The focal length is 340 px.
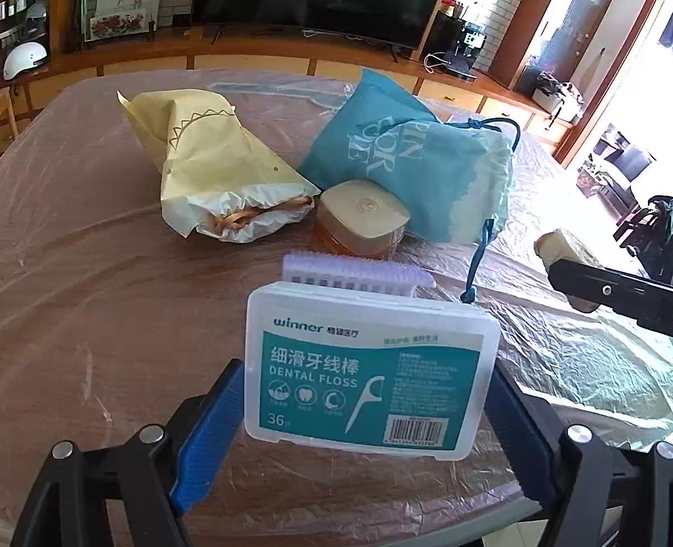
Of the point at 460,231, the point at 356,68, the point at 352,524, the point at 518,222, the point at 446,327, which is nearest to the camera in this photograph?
the point at 446,327

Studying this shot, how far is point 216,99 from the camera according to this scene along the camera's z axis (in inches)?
7.39

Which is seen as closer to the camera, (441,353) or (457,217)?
(441,353)

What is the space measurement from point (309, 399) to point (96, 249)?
6.11 inches

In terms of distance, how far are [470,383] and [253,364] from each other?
64mm

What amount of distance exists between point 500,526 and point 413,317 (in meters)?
0.106

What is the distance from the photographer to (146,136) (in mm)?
173

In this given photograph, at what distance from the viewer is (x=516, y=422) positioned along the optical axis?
7.0 cm

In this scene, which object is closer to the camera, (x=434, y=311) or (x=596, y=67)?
(x=434, y=311)

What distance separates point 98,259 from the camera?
158 millimetres

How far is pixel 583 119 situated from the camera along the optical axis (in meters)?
1.831

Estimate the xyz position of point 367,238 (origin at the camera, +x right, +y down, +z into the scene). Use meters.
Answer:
(0.015, -0.017, 0.166)

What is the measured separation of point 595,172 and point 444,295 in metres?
2.982

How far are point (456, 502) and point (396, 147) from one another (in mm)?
190

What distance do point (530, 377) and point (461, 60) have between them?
2.031 meters

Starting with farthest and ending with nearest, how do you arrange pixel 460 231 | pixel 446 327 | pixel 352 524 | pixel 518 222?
pixel 518 222 → pixel 460 231 → pixel 352 524 → pixel 446 327

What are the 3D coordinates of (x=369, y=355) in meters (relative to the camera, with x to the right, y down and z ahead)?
(0.009, 0.023, 0.093)

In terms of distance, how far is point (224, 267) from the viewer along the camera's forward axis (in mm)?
175

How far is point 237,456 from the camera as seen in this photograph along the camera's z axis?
0.120 m

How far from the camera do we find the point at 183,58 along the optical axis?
1204 mm

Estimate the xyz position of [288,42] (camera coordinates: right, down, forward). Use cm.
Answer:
(-25.8, -113.5, 139.4)

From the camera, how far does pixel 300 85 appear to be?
34.7 centimetres

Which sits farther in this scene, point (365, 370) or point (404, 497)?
point (404, 497)
